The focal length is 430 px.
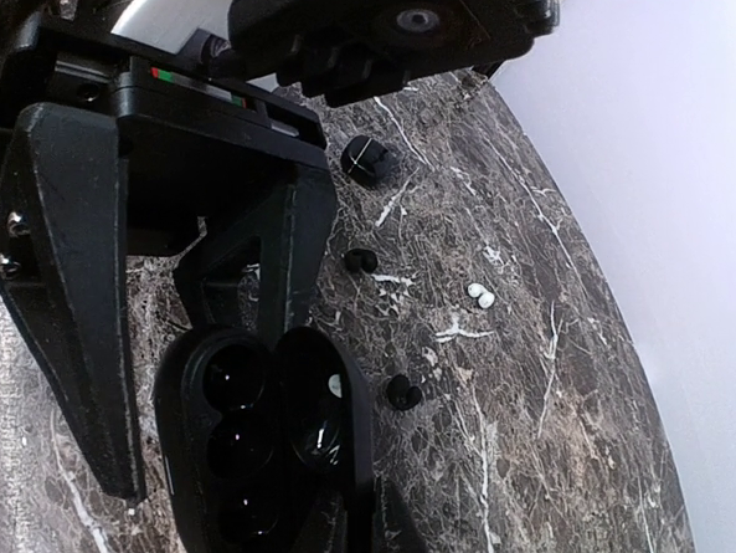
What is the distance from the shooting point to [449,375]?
0.33m

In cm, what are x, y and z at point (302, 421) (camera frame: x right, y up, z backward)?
(-1.4, -3.1, -8.8)

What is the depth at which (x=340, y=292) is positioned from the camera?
0.32 meters

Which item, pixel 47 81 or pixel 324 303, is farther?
pixel 324 303

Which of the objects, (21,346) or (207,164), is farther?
(21,346)

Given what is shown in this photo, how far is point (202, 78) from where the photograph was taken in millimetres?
97

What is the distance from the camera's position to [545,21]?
0.194 ft

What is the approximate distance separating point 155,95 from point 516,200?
1.669ft

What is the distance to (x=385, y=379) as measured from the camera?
300 mm

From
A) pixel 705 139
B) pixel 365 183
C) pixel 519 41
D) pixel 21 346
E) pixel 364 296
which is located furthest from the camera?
pixel 705 139

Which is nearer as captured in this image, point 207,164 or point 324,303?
point 207,164

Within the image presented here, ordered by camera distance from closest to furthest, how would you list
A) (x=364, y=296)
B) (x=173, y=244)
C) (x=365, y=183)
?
(x=173, y=244), (x=364, y=296), (x=365, y=183)

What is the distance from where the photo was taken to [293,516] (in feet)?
0.28

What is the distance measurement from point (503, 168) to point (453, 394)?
35.2 centimetres

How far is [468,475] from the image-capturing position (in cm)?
29.2

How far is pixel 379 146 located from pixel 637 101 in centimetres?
43.6

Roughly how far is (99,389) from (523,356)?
37.9 cm

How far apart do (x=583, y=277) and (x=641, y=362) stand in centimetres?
15.0

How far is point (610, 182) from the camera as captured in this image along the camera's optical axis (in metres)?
0.57

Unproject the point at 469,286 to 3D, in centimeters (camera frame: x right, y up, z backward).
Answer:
(9.6, -0.9, -39.4)

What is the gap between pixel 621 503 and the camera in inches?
13.99

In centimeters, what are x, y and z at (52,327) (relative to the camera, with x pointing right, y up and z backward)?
(-7.6, -1.2, -8.3)

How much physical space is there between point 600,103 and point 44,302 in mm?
721
